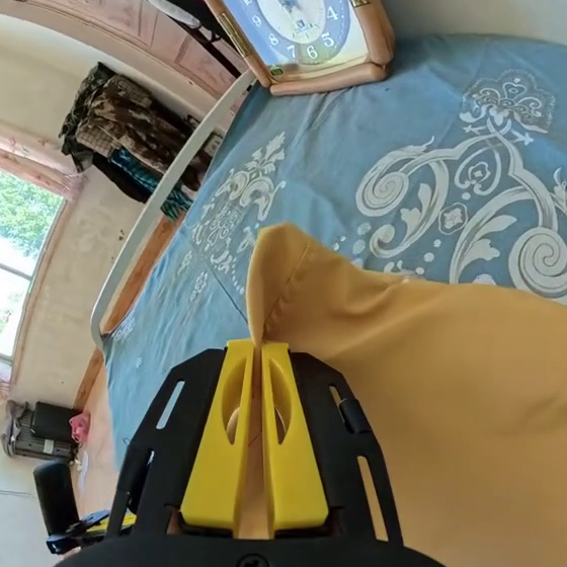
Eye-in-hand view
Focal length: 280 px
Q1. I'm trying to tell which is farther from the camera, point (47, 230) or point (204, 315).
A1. point (47, 230)

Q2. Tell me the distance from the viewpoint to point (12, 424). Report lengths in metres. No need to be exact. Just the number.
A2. 2.6

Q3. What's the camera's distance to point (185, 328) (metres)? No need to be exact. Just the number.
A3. 0.5

